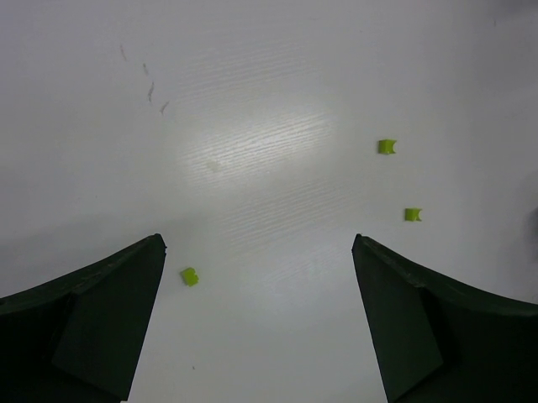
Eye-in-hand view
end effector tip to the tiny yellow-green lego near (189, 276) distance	19.5 cm.
